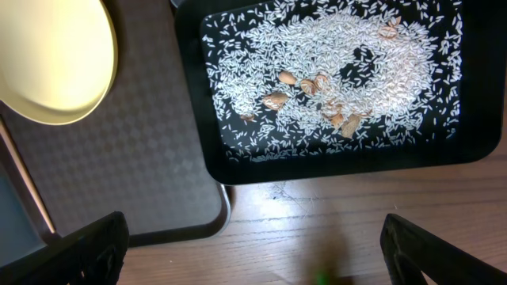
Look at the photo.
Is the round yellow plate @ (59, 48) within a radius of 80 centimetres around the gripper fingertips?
Yes
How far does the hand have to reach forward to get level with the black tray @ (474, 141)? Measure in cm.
Roughly 15.7 centimetres
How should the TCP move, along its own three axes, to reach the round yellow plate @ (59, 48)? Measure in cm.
22.8 centimetres to the left; 4.6 centimetres up; 24.5 centimetres forward
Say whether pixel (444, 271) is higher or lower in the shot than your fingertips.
Lower
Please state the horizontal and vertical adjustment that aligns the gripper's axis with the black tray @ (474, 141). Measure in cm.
21.8 centimetres to the right; 3.3 centimetres down
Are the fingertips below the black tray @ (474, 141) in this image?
Yes
